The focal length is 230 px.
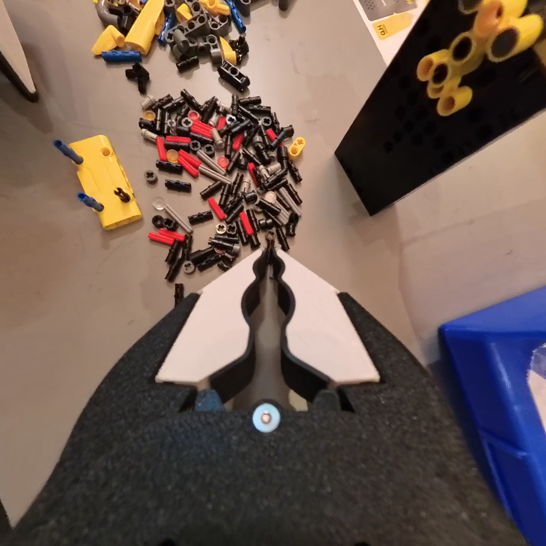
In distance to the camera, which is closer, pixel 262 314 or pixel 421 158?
pixel 421 158

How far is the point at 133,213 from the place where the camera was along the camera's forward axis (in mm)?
142

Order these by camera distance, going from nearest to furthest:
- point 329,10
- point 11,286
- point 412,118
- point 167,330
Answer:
point 167,330, point 412,118, point 11,286, point 329,10

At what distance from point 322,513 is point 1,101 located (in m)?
0.258

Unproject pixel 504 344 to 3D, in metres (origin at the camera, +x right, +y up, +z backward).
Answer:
(0.117, -0.036, -0.116)

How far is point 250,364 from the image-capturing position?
0.072m

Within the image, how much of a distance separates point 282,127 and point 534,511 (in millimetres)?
264

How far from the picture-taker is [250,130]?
0.159 metres

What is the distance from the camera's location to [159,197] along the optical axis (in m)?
0.153

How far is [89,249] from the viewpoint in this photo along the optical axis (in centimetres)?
14.4

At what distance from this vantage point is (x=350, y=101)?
18.0 centimetres

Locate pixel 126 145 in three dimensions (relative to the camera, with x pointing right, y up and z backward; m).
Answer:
(-0.098, 0.085, -0.154)

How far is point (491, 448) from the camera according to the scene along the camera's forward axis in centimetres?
13.2

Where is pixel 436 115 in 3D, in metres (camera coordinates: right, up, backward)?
(0.071, 0.069, -0.100)

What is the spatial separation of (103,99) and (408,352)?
22.7 centimetres

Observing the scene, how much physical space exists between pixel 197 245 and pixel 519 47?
6.05 inches

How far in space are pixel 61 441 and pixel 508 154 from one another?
1.249 feet

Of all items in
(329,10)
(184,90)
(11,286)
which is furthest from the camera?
(329,10)

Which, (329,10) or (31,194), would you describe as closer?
(31,194)

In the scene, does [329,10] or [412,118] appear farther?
[329,10]

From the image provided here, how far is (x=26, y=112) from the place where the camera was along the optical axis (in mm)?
147

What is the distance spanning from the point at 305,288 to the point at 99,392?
76 mm

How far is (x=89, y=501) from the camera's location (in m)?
0.041
